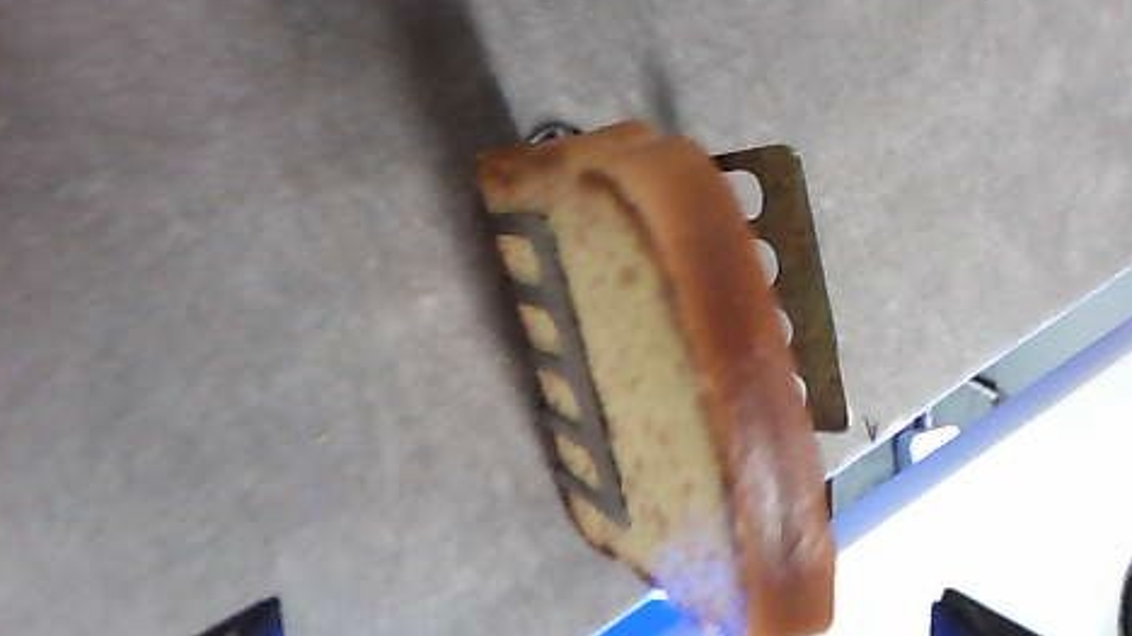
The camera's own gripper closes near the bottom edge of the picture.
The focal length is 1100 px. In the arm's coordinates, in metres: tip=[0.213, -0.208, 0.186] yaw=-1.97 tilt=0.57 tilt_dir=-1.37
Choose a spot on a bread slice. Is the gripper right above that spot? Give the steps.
Bread slice: at (676, 417)
Going straight down, the gripper lands at: (609, 629)
Error right in the picture: about 0.051 m
Error up in the picture: about 0.020 m
Picture right, in the arm's axes = (cos(yaw), sin(yaw)) = (cos(-1.97), sin(-1.97)) = (-0.389, -0.921)
Picture up, in the arm's axes = (-sin(yaw), cos(yaw)) = (0.921, -0.389)
Move = error right * picture right + error up * picture up = 0.051 * (-0.389, -0.921) + 0.020 * (0.921, -0.389) = (-0.001, -0.055) m
Target = tip + move = (0.213, -0.208) + (-0.001, -0.055) = (0.212, -0.263) m
Length of the move = sqrt((-0.001)^2 + (-0.055)^2) = 0.055 m
Lined up (within 0.02 m)? 0.055 >= 0.02, so no
